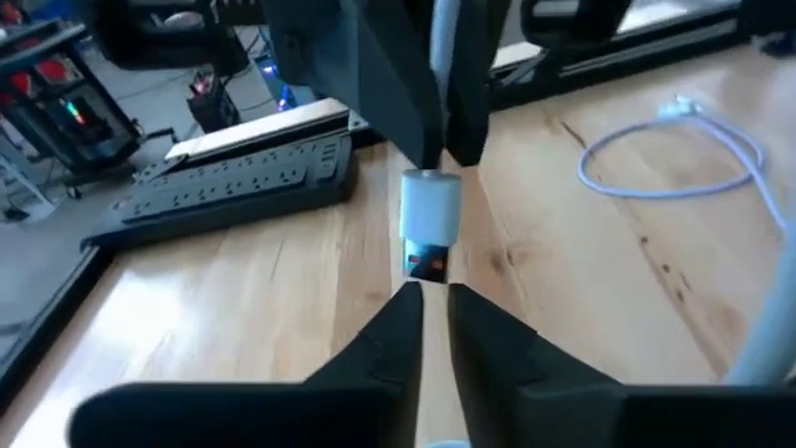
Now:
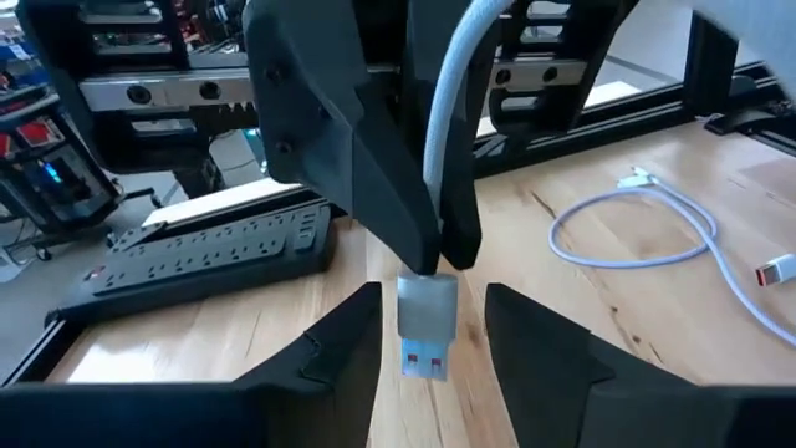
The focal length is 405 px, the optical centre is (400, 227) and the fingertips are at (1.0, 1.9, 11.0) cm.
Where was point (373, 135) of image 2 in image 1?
[379, 16]
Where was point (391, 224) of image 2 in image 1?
[395, 119]
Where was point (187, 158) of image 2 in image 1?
[197, 58]
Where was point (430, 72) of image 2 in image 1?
out of view
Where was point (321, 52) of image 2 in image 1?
out of view
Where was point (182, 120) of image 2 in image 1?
[189, 13]
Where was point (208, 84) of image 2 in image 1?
out of view
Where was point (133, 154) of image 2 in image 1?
[141, 50]
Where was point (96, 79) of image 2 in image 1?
out of view
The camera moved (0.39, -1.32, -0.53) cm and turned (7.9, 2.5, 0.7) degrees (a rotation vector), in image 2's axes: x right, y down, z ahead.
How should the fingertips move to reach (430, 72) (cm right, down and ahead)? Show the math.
Same point in image 1: out of view, so can't triangulate
Depth ≈ 10.8 cm
Right of the camera = (x - centre x) * depth / focal length = (430 - 400) * 10.8 / 405 = 0.8 cm
Down from the camera = (y - centre y) * depth / focal length = (72 - 227) * 10.8 / 405 = -4.1 cm
Offset = (right, down, depth) - fingertips = (0.8, -4.1, 10.8) - (1.0, 1.9, 11.0) = (-0.2, -6.0, -0.2) cm
If I closed now, would that point be between the fingertips? no
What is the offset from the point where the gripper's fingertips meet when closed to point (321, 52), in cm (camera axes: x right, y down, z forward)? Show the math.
Same point in image 1: out of view, so can't triangulate
Depth ≈ 10.3 cm
Right of the camera = (x - centre x) * depth / focal length = (321 - 400) * 10.3 / 405 = -2.0 cm
Down from the camera = (y - centre y) * depth / focal length = (52 - 227) * 10.3 / 405 = -4.5 cm
Offset = (right, down, depth) - fingertips = (-2.0, -4.5, 10.3) - (1.0, 1.9, 11.0) = (-3.0, -6.4, -0.7) cm
If I closed now, would that point be between the fingertips? no
